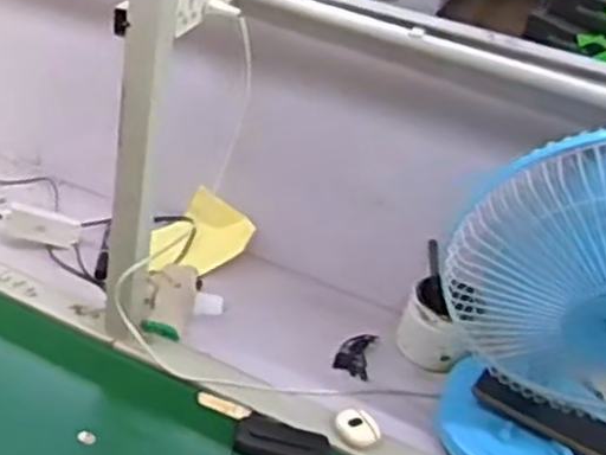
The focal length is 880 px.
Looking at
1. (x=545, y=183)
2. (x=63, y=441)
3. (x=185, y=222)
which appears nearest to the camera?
(x=545, y=183)

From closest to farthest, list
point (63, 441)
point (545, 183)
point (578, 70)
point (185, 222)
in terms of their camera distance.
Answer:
point (545, 183) → point (63, 441) → point (578, 70) → point (185, 222)

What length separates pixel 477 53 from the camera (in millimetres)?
1104

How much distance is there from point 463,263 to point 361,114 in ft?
1.004

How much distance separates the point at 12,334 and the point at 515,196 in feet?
2.018

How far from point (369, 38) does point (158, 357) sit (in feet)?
1.529

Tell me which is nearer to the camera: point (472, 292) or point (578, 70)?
point (472, 292)

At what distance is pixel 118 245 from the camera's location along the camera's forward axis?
1.050 m

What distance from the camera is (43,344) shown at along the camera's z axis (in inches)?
42.48

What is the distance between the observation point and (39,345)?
107.5 cm

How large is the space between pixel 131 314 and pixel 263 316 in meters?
0.195

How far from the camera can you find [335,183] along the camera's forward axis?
1232 millimetres

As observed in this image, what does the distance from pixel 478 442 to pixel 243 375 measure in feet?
0.962

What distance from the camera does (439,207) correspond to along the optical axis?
1.209 metres

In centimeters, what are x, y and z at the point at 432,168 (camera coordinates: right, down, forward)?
(15.6, -7.2, 118.6)

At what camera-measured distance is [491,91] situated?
111.4 cm

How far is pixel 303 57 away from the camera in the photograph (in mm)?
1137

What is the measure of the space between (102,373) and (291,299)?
0.334m

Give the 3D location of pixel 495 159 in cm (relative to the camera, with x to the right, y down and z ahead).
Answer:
(22.7, -8.0, 116.5)

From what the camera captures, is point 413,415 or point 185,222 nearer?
point 413,415

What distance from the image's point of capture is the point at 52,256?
4.128ft

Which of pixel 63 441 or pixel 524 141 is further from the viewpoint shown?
pixel 524 141

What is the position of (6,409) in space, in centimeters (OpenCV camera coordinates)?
(-35.0, 21.5, 99.3)
